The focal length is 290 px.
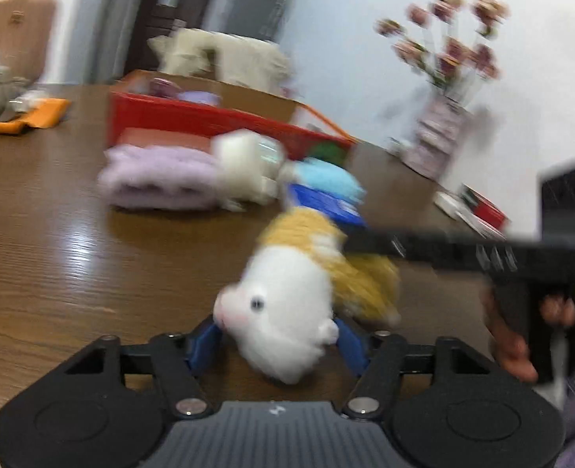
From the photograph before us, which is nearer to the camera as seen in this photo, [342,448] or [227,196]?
[342,448]

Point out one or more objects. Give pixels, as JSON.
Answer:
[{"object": "plush hamster", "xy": [283, 311]}]

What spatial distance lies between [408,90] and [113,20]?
3.83m

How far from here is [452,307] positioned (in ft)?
0.89

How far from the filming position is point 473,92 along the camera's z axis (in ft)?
2.19

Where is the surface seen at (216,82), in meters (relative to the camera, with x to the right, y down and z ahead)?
(-0.128, -0.280, 0.478)

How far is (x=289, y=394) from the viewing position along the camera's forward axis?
143mm

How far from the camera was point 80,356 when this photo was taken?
0.235 ft

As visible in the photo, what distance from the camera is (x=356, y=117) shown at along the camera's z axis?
124.2cm

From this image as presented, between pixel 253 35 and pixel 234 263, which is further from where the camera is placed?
pixel 253 35

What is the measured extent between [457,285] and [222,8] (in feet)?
15.45

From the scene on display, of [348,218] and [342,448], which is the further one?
[348,218]

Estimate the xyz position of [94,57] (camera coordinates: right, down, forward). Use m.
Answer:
(-2.241, -2.130, 2.449)

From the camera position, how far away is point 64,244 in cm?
16.4

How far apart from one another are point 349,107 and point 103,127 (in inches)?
47.07

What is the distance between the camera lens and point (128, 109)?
273mm

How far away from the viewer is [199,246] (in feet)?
0.71

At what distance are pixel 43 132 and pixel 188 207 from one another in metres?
0.27
